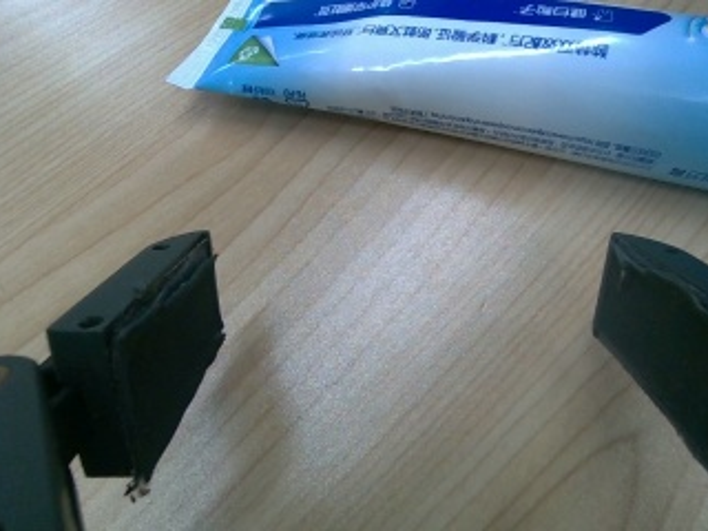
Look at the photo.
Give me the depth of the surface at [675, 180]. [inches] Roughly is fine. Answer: 5 inches
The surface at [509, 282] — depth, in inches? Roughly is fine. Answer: 5 inches
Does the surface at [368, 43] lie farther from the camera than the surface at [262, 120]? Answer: no
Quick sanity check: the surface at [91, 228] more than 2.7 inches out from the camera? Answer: yes
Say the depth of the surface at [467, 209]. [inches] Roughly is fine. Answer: 5 inches
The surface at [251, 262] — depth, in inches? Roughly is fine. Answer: 5 inches
